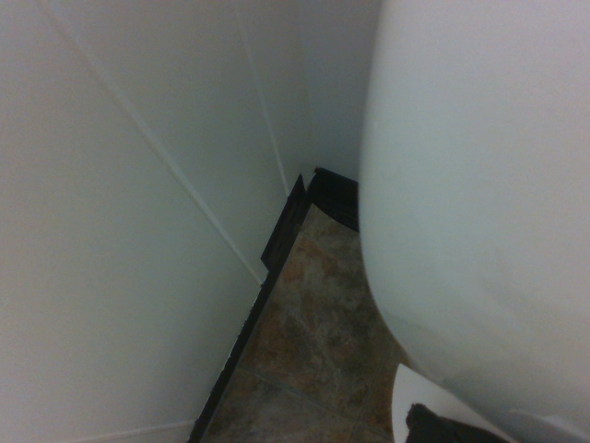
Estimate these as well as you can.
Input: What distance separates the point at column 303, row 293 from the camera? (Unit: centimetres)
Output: Depth: 73.9 centimetres.
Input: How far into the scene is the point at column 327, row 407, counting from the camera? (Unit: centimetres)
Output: I'd estimate 70.3 centimetres.
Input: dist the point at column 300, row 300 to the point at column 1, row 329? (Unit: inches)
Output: About 19.6 inches apart.
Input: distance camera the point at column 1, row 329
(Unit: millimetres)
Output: I'd estimate 265 millimetres.
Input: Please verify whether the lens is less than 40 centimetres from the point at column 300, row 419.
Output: no
